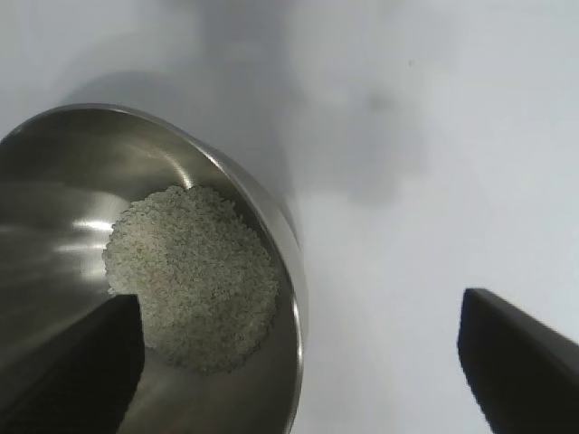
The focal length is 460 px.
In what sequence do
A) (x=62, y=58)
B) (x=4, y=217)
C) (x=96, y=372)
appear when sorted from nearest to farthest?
(x=96, y=372), (x=4, y=217), (x=62, y=58)

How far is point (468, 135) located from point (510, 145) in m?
0.021

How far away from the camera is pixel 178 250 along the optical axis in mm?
275

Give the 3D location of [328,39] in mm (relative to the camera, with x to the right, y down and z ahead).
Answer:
(20, -94, 260)

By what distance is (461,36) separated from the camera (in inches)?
9.47

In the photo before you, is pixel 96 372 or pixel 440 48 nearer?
pixel 96 372

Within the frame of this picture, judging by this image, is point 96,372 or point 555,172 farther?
point 555,172

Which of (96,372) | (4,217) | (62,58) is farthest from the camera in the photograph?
(62,58)

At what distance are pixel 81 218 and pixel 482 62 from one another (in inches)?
9.12

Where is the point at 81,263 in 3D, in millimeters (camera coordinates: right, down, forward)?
(-122, 33, 272)

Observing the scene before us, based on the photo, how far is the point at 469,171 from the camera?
245 millimetres

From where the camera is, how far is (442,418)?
0.849 ft

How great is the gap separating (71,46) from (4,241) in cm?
14.3

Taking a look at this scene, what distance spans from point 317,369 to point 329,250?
72mm

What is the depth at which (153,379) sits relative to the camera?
10.66 inches

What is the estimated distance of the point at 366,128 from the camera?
0.258m

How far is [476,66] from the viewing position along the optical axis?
24.0 cm

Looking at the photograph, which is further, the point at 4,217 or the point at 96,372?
the point at 4,217

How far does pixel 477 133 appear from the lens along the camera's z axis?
24.2 centimetres

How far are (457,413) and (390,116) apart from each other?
16.7 cm

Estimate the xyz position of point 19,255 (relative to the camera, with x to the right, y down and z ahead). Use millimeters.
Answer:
(-142, 25, 243)

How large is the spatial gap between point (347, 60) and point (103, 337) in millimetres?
205

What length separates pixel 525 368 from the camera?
0.092 meters
